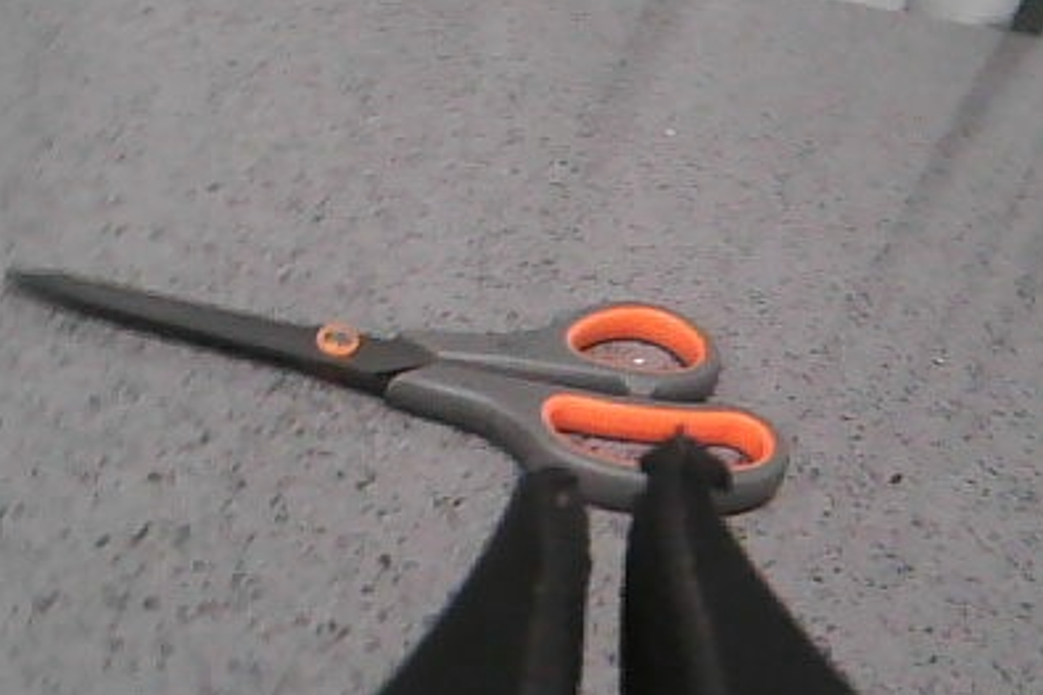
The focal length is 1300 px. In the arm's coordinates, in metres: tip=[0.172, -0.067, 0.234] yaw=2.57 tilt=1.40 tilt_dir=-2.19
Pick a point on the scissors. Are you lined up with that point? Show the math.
Scissors: pixel (616, 373)
Going straight down, the gripper lands at: (609, 560)
Error right in the picture ≈ 0.042 m
Error up in the picture ≈ 0.195 m
Picture right, in the arm's axes = (cos(yaw), sin(yaw)) = (cos(2.57), sin(2.57)) = (-0.841, 0.541)
Picture up, in the arm's axes = (-sin(yaw), cos(yaw)) = (-0.541, -0.841)
Move = error right × picture right + error up × picture up = 0.042 × (-0.841, 0.541) + 0.195 × (-0.541, -0.841) = (-0.141, -0.141) m
New position = tip + move = (0.172, -0.067) + (-0.141, -0.141) = (0.031, -0.208) m
Length of the move = √((-0.141)² + (-0.141)²) = 0.199 m
Lined up (within 0.02 m)? 0.199 ≥ 0.02, so no
